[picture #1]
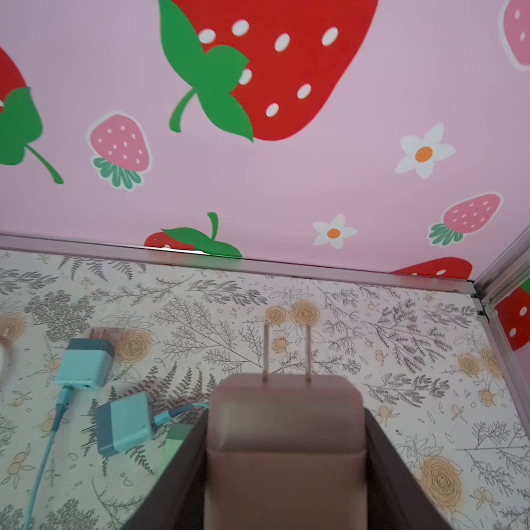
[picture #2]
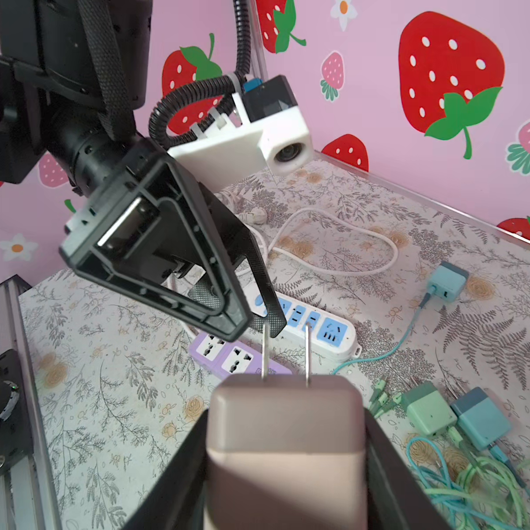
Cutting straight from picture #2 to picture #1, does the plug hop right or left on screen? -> left
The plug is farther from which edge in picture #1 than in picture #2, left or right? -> right
